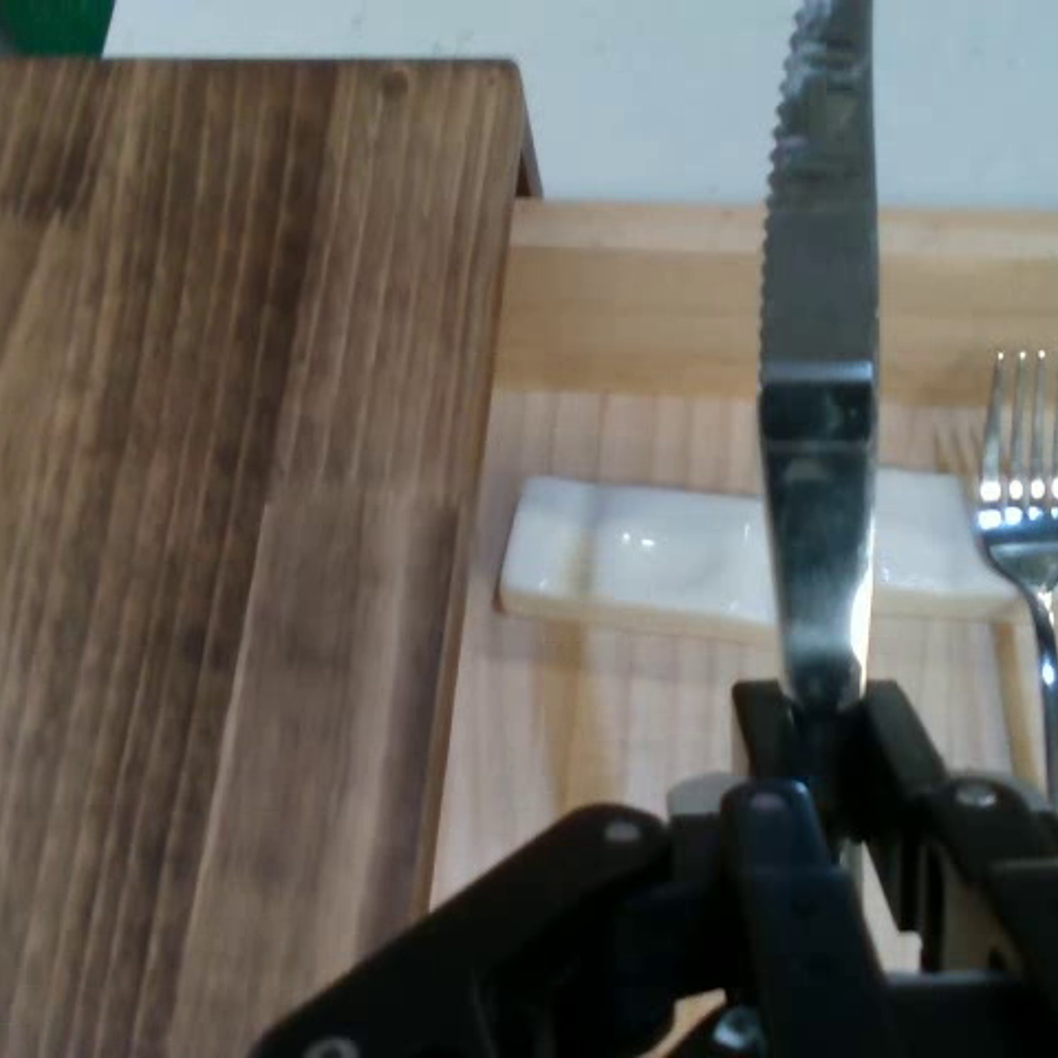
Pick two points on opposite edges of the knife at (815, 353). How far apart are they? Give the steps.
True span ≈ 1.2 cm
Edges: (762, 353), (877, 355)
Span in the image = √((877 - 762)² + (355 - 353)²) = 115 px
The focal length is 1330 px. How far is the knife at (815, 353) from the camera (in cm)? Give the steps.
Distance from the camera = focal length × true span / span in the image = 1330 × 1.2 / 115 = 13.9 cm
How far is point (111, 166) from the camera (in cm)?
36.9
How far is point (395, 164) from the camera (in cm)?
36.1
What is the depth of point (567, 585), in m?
0.41
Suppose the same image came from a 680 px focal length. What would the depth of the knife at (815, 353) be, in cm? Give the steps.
Distance from the camera = focal length × true span / span in the image = 680 × 1.2 / 115 = 7.1 cm
